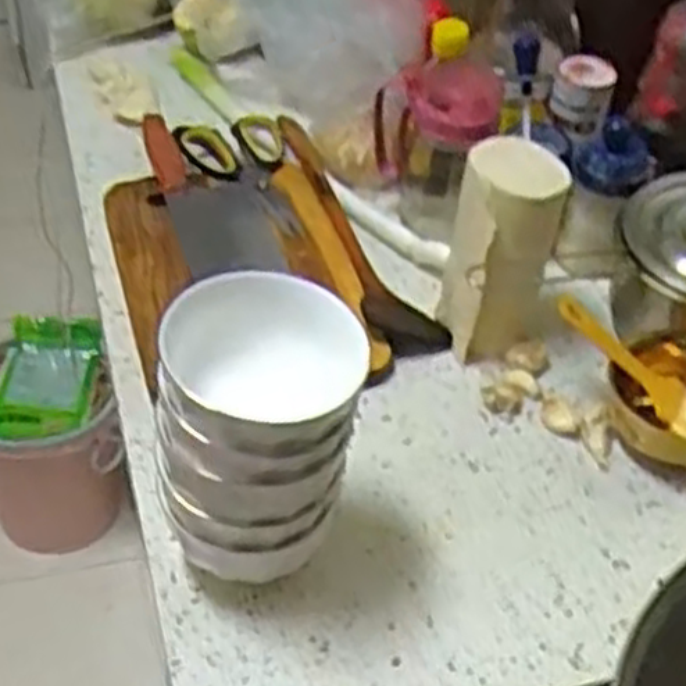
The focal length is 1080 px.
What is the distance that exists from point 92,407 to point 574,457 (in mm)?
869

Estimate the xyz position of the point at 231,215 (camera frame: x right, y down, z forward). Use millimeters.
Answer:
(-103, -117, 998)

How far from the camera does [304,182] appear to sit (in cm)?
104.2

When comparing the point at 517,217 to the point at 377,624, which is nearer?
the point at 377,624

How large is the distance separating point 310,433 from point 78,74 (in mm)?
712

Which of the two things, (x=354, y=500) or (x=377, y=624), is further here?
(x=354, y=500)

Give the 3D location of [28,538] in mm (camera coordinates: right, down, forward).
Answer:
(-477, 296, 1628)

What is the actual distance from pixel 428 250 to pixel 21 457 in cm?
81.8

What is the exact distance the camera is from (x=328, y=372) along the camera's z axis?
647 millimetres

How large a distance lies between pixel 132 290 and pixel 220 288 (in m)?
0.315

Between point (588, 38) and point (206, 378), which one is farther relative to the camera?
point (588, 38)

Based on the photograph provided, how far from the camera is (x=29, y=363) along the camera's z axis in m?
1.570

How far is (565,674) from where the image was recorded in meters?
0.703

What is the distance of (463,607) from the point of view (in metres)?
0.739

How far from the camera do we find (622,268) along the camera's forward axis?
2.916ft

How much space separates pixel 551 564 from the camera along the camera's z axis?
30.26 inches

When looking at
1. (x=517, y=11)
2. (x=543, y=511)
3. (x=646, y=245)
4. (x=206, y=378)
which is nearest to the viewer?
(x=206, y=378)

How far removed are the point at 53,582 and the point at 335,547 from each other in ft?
3.216

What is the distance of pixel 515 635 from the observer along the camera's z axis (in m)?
0.726

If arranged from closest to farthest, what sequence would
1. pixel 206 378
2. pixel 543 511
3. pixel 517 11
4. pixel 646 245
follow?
pixel 206 378
pixel 543 511
pixel 646 245
pixel 517 11

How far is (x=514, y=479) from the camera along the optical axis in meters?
0.821

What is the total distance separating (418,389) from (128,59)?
600 mm

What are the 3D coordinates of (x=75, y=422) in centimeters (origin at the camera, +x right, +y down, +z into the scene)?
(-37.9, 11.3, 152.8)
